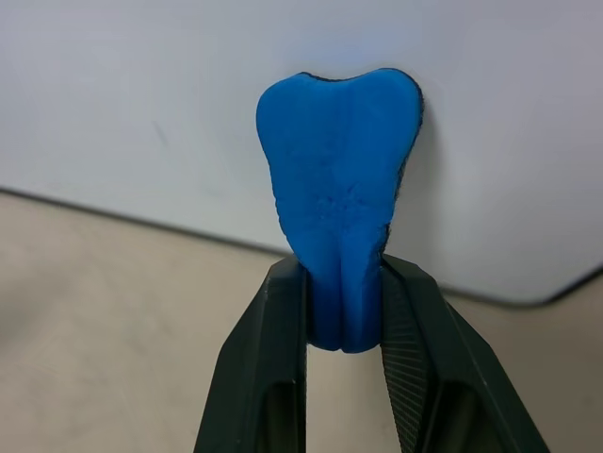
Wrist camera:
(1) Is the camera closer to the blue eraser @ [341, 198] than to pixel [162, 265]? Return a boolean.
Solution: true
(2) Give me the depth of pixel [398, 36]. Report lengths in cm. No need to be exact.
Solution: 8 centimeters
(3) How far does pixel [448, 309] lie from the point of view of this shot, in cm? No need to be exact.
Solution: 7 centimeters
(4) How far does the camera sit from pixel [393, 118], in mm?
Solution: 83 millimeters
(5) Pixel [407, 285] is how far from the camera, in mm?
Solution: 77 millimeters
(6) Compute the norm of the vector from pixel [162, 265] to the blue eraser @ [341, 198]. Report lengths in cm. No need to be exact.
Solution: 10 centimeters
